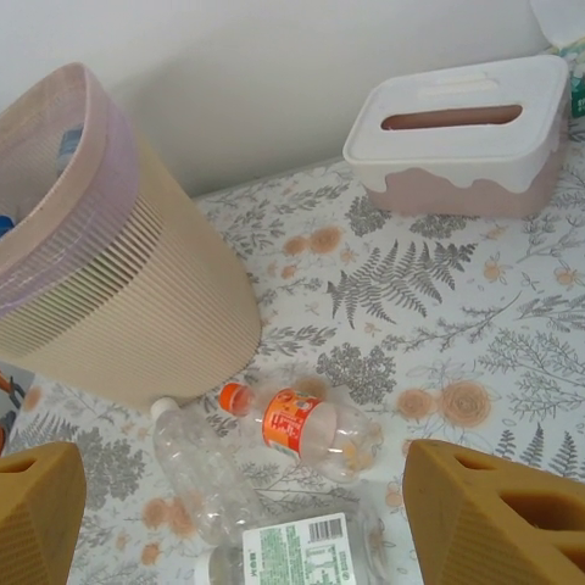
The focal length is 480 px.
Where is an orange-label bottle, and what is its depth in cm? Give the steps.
Pixel: (287, 413)
Opposite edges: (276, 449), (298, 392)
Size in the image = √((298 − 276)² + (449 − 392)²) = 61 px
Actual size ≈ 5.3 cm
Distance from the camera = focal length × actual size / size in the image = 480 × 5.3 / 61 = 41.7 cm
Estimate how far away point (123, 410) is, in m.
0.618
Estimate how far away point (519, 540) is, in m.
0.059
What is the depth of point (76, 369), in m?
0.471
